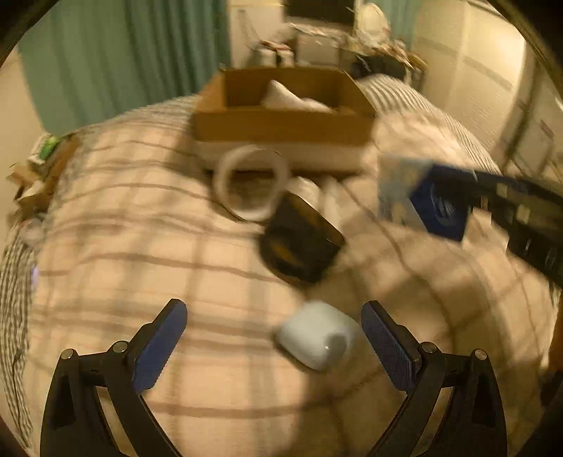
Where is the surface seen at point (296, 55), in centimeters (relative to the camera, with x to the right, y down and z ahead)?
(20.4, -160.4, 135.6)

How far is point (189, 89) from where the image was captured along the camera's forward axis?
1.722m

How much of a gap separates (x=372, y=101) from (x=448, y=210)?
0.372m

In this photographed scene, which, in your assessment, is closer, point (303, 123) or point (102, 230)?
point (102, 230)

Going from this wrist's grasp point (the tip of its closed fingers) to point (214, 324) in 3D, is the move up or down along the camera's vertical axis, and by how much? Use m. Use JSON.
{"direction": "down", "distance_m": 0.019}

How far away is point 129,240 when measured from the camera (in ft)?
0.498

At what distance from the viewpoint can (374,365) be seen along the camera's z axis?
0.114m

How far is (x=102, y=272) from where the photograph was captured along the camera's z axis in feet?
0.420

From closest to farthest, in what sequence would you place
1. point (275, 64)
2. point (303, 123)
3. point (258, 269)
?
point (258, 269)
point (303, 123)
point (275, 64)

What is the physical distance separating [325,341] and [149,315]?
0.112m

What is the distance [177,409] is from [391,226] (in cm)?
22.1

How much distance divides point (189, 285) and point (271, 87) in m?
0.334

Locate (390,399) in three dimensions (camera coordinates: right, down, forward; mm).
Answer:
(71, 97, 90)

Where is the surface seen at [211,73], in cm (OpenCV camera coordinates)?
(-62.3, -169.6, 165.8)

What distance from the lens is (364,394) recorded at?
103 millimetres

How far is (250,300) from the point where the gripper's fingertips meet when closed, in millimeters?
26

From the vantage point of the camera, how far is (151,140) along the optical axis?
0.856 ft

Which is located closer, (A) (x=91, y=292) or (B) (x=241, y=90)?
(A) (x=91, y=292)

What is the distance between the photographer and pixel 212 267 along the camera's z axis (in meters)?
0.156

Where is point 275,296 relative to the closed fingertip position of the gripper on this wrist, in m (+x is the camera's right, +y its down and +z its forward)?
(0.002, 0.007, 0.030)

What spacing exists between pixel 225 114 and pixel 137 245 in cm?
15.9

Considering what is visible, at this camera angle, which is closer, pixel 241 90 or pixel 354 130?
pixel 354 130

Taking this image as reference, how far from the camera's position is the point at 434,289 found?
123 mm

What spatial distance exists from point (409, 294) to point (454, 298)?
0.037 m

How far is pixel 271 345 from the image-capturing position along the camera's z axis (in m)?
0.131

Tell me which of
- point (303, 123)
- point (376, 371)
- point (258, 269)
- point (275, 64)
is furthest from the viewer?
point (275, 64)

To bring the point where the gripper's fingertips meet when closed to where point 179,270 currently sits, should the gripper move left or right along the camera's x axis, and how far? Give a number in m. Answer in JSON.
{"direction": "left", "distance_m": 0.067}
